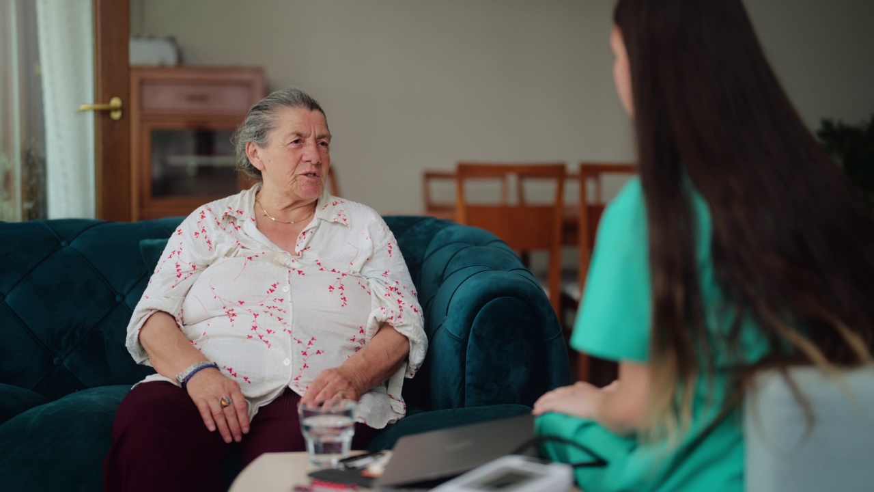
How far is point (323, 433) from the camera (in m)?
0.975
